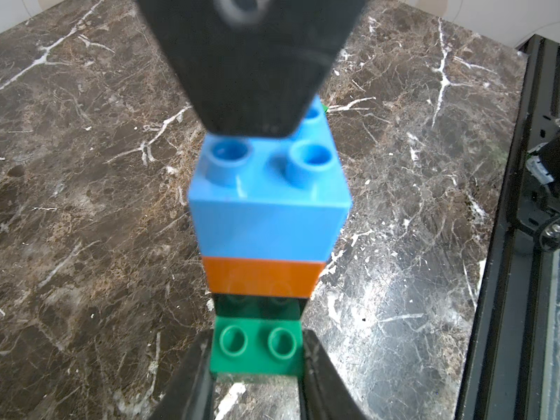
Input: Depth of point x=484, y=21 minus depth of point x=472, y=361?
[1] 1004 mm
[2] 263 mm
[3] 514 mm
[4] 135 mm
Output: 2
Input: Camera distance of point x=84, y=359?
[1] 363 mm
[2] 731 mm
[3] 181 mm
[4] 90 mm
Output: 3
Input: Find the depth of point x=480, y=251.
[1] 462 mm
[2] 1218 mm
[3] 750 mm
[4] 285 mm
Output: 4
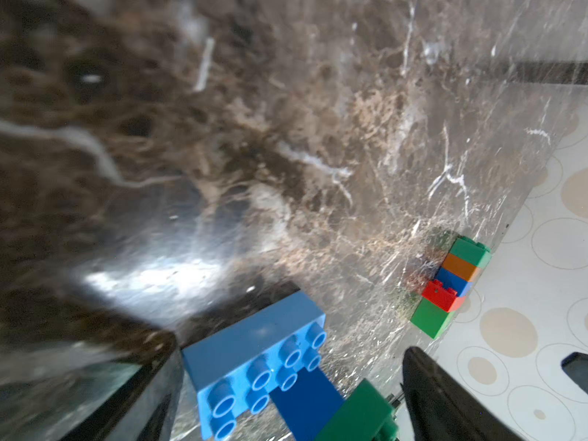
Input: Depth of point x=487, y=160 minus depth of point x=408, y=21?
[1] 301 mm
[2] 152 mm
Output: 2
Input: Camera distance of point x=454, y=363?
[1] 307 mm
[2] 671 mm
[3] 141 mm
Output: 2
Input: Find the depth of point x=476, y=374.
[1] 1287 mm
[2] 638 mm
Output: 2
